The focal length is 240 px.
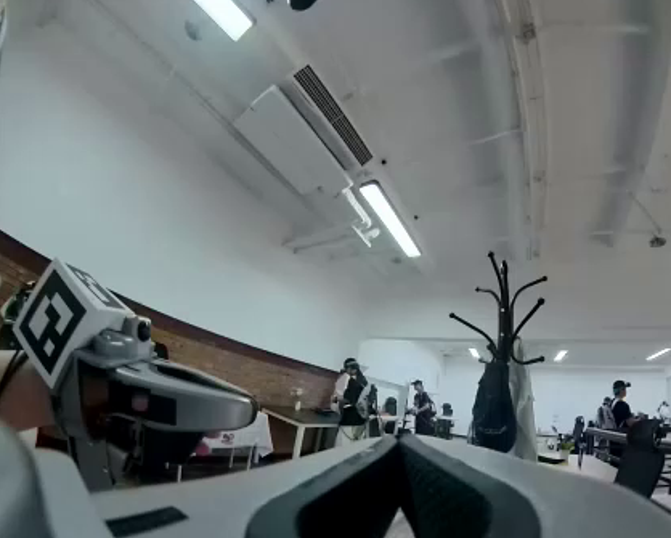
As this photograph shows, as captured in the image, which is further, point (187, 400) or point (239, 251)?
point (239, 251)

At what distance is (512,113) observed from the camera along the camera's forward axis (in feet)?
5.16

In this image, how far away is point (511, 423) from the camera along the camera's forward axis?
0.48 meters

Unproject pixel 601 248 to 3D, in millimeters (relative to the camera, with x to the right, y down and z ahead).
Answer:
(3640, -517, 2175)

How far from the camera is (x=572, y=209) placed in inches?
80.09

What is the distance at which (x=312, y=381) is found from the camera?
11.472 ft

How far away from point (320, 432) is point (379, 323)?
215.4 centimetres

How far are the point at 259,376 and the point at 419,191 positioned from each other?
3040 mm

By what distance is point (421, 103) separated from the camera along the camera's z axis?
6.340ft

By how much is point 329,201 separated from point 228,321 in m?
1.85

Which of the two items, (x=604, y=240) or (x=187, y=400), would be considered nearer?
(x=187, y=400)

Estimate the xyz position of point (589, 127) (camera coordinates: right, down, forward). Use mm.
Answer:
(2120, -1451, 1331)

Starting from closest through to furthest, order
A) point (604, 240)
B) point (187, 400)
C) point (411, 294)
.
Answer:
1. point (187, 400)
2. point (604, 240)
3. point (411, 294)

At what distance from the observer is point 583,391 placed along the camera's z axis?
2853mm

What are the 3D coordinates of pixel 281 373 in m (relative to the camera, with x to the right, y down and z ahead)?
(-0.790, 1.402, 3.188)

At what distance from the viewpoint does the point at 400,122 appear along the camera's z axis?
215.5cm

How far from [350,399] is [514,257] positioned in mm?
3049

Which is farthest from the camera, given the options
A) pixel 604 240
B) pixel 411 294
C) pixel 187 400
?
pixel 411 294

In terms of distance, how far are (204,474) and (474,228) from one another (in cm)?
444.5

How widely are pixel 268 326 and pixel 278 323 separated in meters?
0.15

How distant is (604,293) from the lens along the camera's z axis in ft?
6.54

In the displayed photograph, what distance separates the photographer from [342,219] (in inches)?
124.14

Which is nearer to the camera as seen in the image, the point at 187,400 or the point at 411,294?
the point at 187,400
